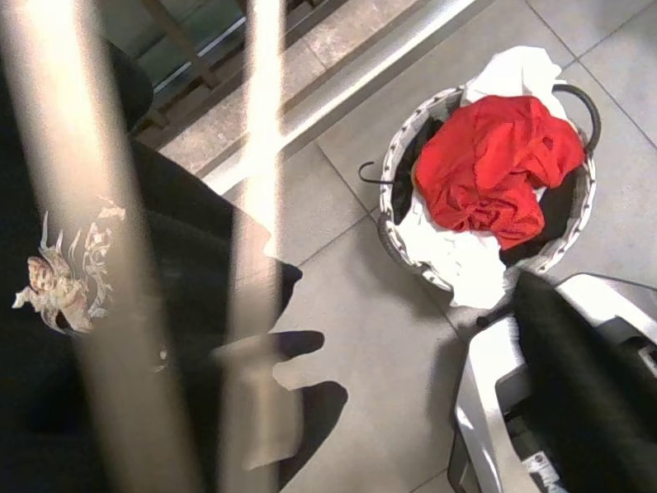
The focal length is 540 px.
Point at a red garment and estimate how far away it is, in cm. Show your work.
Pixel: (504, 149)
Edges: (457, 230), (536, 99)
Span in pixels = sqrt((536 - 457)^2 + (230 - 99)^2) = 153 px
Physical span ≈ 23.6 cm
Depth = focal length * physical span / span in pixels = 540 * 23.6 / 153 = 83.3 cm
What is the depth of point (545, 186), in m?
0.876
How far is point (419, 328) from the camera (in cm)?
128.1
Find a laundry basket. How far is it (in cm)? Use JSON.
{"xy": [442, 104], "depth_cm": 96.9}
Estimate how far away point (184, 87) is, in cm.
104.5
